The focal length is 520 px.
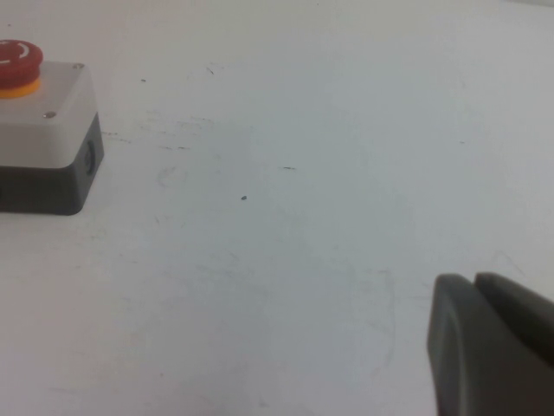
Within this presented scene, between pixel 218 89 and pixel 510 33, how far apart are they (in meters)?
0.353

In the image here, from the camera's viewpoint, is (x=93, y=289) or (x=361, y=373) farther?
(x=93, y=289)

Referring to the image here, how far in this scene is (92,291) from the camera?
277 millimetres

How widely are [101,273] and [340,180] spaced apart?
0.558ft

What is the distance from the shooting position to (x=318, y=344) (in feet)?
0.852

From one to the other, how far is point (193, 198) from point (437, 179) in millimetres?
172

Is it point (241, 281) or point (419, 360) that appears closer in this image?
point (419, 360)

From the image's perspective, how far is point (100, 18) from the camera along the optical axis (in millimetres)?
550

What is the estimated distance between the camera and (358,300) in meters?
0.283

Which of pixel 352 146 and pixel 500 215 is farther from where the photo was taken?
pixel 352 146

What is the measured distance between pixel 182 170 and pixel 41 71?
10.5 centimetres

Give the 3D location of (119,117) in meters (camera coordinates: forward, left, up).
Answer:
(0.408, 0.117, 0.075)

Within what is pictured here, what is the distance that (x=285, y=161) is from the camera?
14.86 inches

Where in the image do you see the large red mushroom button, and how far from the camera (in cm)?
(17, 61), 28.2 cm

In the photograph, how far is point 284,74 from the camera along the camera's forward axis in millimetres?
482

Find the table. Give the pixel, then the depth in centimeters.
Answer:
(303, 217), 33.1 centimeters

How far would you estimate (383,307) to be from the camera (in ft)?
0.922

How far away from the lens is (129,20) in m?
0.551

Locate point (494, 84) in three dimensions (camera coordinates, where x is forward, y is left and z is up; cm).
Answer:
(49.0, -20.9, 12.0)
